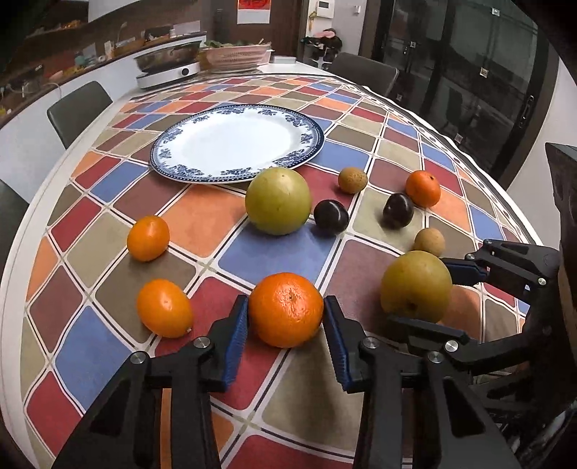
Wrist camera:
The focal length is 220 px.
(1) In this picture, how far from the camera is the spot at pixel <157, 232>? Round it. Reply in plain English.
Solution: I'd say 5 inches.
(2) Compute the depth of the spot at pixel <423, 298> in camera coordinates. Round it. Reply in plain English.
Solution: Depth: 4 inches.
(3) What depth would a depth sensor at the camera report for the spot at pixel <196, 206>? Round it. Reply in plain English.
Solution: About 7 inches from the camera.
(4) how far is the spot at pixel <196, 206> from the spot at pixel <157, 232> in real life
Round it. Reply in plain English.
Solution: My estimate is 2 inches.
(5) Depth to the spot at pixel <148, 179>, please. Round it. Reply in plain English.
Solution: 8 inches, roughly.
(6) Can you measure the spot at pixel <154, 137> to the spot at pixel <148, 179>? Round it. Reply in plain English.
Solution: Roughly 5 inches in a straight line.
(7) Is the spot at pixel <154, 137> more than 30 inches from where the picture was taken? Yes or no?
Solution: no
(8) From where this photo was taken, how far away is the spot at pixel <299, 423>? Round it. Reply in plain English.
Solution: It's about 4 inches away.
